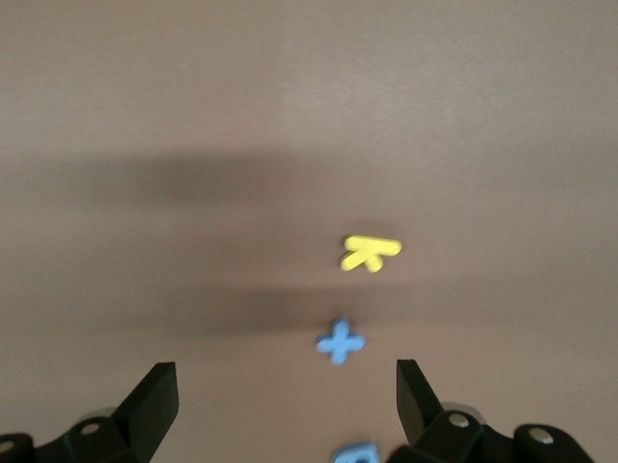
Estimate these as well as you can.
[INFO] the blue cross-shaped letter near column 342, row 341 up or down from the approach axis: down
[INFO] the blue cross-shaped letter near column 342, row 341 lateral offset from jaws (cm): right 3
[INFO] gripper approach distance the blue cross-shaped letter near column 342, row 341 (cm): 8
